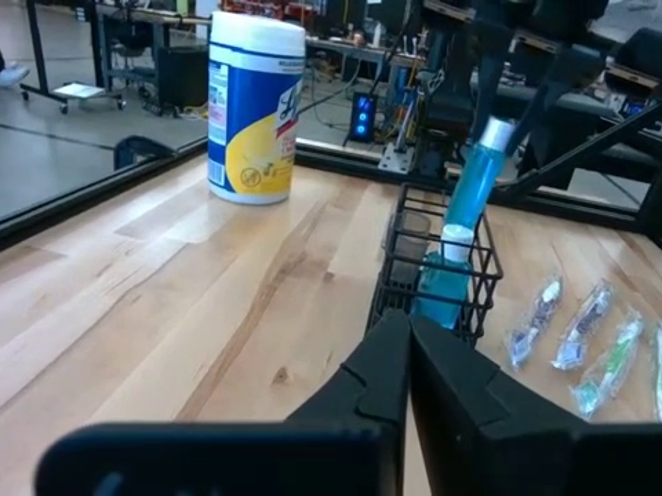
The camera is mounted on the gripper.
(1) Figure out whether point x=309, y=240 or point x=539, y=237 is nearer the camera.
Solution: point x=309, y=240
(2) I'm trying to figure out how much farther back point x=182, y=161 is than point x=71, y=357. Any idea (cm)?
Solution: 39.9
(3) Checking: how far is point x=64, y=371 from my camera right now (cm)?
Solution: 35.7
